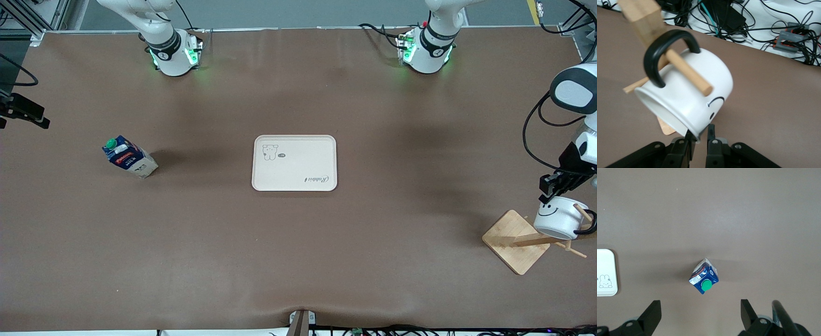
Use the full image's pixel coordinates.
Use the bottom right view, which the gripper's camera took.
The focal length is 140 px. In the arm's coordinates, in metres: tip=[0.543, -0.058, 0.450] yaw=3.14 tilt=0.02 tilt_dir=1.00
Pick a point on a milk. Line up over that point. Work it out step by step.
Milk: at (703, 277)
Where the gripper would land: (707, 252)
Gap right in the picture ≈ -0.008 m
Gap up in the picture ≈ -0.053 m
Picture right, in the arm's axes = (cos(yaw), sin(yaw)) = (cos(3.14), sin(3.14)) = (-1.000, 0.002)
Picture up, in the arm's axes = (-sin(yaw), cos(yaw)) = (-0.002, -1.000)
Move = gap right × picture right + gap up × picture up = -0.008 × (-1.000, 0.002) + (-0.053) × (-0.002, -1.000) = (0.008, 0.053) m
New position = tip + move = (0.543, -0.058) + (0.008, 0.053) = (0.551, -0.005) m
Length of the move = √(0.008² + 0.053²) = 0.054 m
Lined up before moving (within 0.02 m)? 0.054 ≥ 0.02, so no
